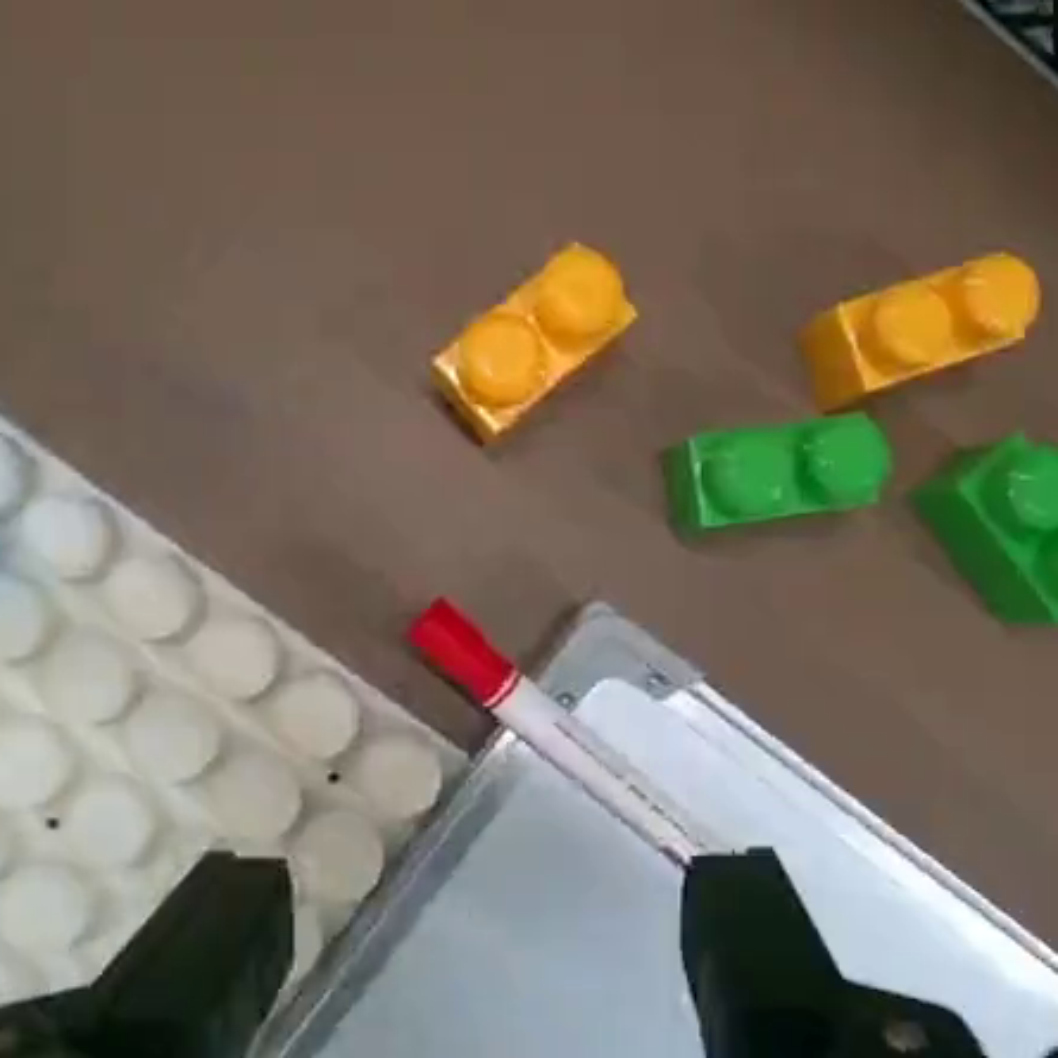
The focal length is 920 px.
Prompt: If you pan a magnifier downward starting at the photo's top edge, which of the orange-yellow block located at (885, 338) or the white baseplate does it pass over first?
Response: the orange-yellow block

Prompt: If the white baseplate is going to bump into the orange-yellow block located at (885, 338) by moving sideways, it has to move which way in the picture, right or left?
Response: right

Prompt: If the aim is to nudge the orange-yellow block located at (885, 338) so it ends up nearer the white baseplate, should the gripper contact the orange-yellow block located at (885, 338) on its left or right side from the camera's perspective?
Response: right

